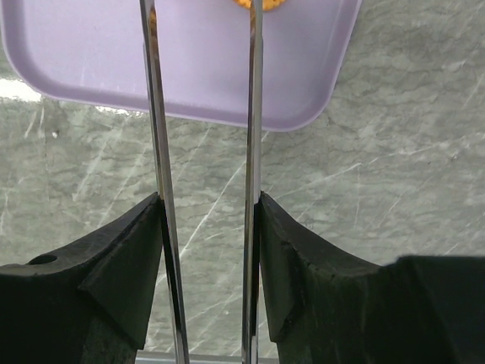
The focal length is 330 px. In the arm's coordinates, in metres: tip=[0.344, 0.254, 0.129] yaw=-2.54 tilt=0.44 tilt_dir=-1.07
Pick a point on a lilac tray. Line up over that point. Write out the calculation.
Lilac tray: at (69, 11)
Spot straight below the gripper: (208, 125)
Offset right in the picture ≈ -0.088 m
Offset up in the picture ≈ 0.076 m
Picture right, in the arm's axes = (cos(yaw), sin(yaw)) = (cos(-2.54), sin(-2.54)) = (-0.824, -0.566)
Picture up, in the arm's axes = (-sin(yaw), cos(yaw)) = (0.566, -0.824)
Move = offset right × picture right + offset up × picture up = -0.088 × (-0.824, -0.566) + 0.076 × (0.566, -0.824) = (0.116, -0.013) m
Target = tip + move = (0.344, 0.254) + (0.116, -0.013) = (0.460, 0.241) m
Distance to move = √(0.116² + (-0.013)²) = 0.117 m
Already lined up (within 0.02 m)? 0.117 ≥ 0.02, so no
